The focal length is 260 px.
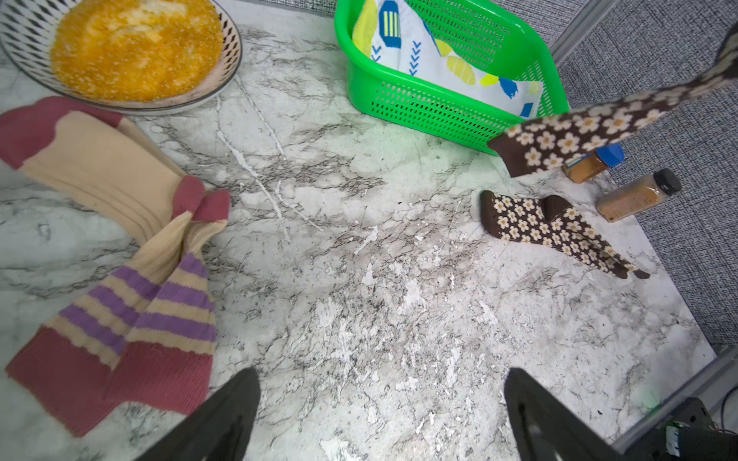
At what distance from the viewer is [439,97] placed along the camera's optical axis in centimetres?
32.2

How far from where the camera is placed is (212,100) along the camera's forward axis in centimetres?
31.9

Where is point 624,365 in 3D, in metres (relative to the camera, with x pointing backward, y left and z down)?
(-0.379, -0.364, 0.181)

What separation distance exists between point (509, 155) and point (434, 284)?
0.563ft

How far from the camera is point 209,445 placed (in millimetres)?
75

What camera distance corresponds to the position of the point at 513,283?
36.7 centimetres

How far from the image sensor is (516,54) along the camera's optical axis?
0.488 m

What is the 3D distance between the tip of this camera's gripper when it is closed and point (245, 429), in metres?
0.048

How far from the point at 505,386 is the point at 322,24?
53.0cm

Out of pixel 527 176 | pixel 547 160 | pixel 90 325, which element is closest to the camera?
pixel 90 325

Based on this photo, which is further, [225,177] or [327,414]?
[225,177]

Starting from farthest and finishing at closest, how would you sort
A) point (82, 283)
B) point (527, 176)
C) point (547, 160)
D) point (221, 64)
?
1. point (527, 176)
2. point (221, 64)
3. point (547, 160)
4. point (82, 283)

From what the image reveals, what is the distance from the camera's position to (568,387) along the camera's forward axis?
0.335m

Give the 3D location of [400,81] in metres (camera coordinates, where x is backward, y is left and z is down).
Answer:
(-0.307, -0.028, -0.171)

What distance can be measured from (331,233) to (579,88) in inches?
30.49

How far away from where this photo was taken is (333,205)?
1.049 ft

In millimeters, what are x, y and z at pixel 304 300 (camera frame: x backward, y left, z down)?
(-270, 76, 64)

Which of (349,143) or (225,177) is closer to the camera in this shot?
(225,177)

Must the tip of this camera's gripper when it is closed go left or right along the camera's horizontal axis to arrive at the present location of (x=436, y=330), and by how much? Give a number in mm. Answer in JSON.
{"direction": "right", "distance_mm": 69}

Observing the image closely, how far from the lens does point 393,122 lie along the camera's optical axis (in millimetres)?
397

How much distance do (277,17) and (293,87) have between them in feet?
0.446

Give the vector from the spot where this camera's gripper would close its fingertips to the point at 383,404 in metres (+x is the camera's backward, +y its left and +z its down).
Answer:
(-0.164, -0.006, 0.109)

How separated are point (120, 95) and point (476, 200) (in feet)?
1.459

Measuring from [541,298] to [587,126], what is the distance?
0.225 m

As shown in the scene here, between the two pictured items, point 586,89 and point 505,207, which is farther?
point 586,89

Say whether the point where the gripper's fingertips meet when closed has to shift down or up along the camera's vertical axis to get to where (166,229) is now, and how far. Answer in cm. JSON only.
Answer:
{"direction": "up", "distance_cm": 5.5}

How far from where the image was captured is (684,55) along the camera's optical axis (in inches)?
20.07
